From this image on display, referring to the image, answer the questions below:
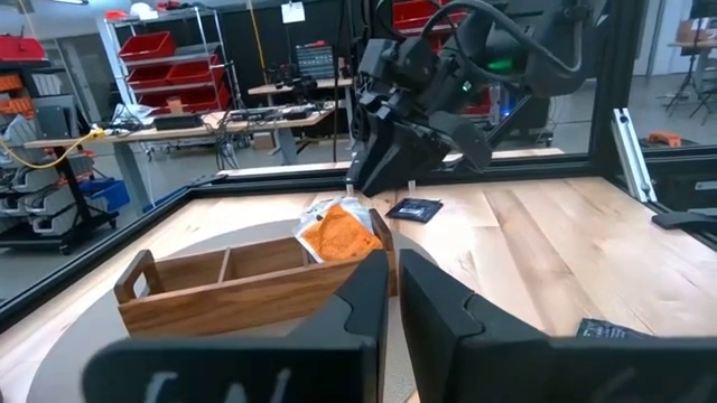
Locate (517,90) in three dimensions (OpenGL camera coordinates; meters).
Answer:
(0.132, 0.098, -0.307)

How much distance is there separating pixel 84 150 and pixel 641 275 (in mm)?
3423

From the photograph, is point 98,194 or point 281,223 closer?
point 281,223

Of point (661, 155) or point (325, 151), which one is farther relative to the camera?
point (325, 151)

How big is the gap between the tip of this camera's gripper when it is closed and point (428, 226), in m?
0.384

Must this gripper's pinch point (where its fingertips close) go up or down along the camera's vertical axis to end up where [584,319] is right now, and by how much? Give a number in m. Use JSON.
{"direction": "down", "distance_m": 0.075}

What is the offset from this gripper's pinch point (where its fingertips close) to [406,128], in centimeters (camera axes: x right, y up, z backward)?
(2.9, 8.6, -20.9)

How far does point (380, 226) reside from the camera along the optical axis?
35.3 cm

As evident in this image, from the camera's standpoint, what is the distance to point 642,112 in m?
3.440

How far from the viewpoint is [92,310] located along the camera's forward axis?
14.93 inches

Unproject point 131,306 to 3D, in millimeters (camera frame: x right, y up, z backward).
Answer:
(-191, -84, -300)

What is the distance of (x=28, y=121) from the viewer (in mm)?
2180

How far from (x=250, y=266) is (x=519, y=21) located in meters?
0.339

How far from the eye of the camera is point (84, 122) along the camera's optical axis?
2.150m

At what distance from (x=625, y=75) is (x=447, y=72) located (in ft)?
1.233

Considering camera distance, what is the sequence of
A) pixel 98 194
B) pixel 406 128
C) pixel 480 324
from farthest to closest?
pixel 98 194, pixel 406 128, pixel 480 324

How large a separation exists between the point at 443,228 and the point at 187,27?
16.408 feet

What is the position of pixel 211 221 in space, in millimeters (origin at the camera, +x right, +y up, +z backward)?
(-240, -26, -577)

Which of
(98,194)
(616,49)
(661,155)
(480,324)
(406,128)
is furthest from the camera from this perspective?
(98,194)

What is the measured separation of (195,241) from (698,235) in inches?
24.47

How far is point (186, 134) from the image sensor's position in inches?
76.90

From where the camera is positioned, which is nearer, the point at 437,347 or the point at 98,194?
the point at 437,347

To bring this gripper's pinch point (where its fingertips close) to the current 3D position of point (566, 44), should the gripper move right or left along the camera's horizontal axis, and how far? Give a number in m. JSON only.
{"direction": "right", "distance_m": 0.148}

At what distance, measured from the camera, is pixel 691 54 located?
11.684 feet

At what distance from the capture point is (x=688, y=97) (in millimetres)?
3591

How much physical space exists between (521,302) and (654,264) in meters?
0.153

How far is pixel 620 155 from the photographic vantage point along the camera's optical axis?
0.534 metres
